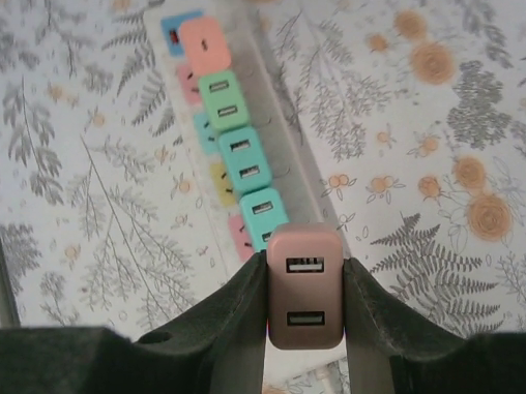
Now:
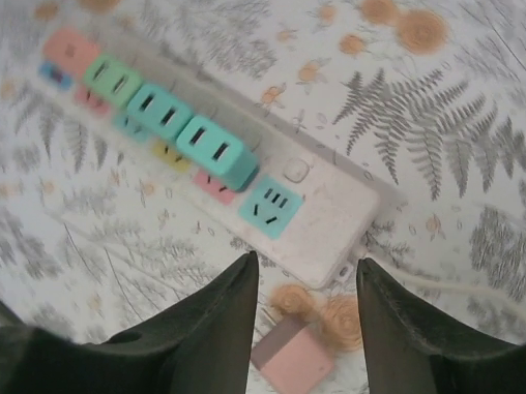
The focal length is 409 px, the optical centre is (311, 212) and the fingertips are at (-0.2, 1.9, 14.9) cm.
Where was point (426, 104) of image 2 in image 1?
[451, 280]
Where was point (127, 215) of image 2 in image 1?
[151, 195]
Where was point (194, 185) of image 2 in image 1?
[226, 224]
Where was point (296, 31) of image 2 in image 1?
[394, 142]
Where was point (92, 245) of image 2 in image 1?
[104, 199]
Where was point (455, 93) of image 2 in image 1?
[479, 287]
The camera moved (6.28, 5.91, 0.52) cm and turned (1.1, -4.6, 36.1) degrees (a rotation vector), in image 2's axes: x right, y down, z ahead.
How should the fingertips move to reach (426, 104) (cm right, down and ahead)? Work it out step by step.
Same point in image 1: (451, 280)
Lens distortion: small
Without the rotation = (451, 280) rotated by (-1.1, 4.6, -36.1) degrees = (503, 181)
Shift in x = 503 - 426 = 77 px
Pixels from centre = 503 - 311 = 192 px
Depth = (focal length * move right - pixels from centre * move ahead) / shift = (409 * 6.28 - 192 * 0.52) / 77 = (2568.52 - 99.84) / 77 = 2468.68 / 77 = 32.1 cm
Right of the camera = (x - centre x) * depth / focal length = (426 - 311) * 32.1 / 409 = 9.0 cm
Down from the camera = (y - centre y) * depth / focal length = (104 - 212) * 32.1 / 409 = -8.5 cm
From the fingertips = (right, down, depth) - fingertips = (9.0, -8.5, 32.1) - (-0.2, 1.9, 14.9) = (9.2, -10.4, 17.2) cm
Between the fingers? no
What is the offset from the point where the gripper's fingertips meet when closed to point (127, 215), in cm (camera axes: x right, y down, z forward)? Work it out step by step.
Same point in image 1: (151, 195)
Lens distortion: small
Without the rotation = (151, 195) rotated by (-1.1, 4.6, -36.1) degrees = (208, 288)
Shift in x = 208 - 127 = 81 px
Pixels from centre = 208 - 311 = -103 px
Depth = (focal length * move right - pixels from centre * move ahead) / shift = (409 * 6.28 - (-103) * 0.52) / 81 = (2568.52 - (-53.56)) / 81 = 2622.08 / 81 = 32.4 cm
Right of the camera = (x - centre x) * depth / focal length = (127 - 311) * 32.4 / 409 = -14.6 cm
Down from the camera = (y - centre y) * depth / focal length = (215 - 212) * 32.4 / 409 = 0.2 cm
From the fingertips = (right, down, depth) - fingertips = (-14.6, 0.2, 32.4) - (-0.2, 1.9, 14.9) = (-14.4, -1.7, 17.5) cm
Between the fingers? no
